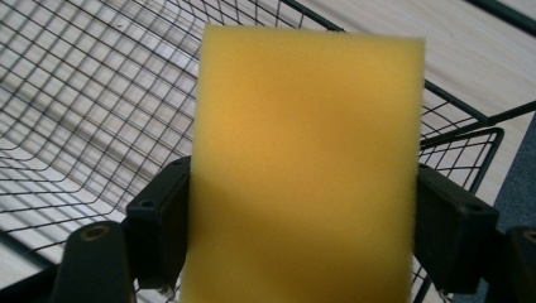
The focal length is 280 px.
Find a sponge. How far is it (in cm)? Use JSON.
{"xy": [302, 169], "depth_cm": 7.9}
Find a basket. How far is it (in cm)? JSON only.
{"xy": [95, 94], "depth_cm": 19.2}
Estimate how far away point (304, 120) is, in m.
0.08
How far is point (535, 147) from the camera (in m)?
0.73
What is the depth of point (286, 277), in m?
0.08
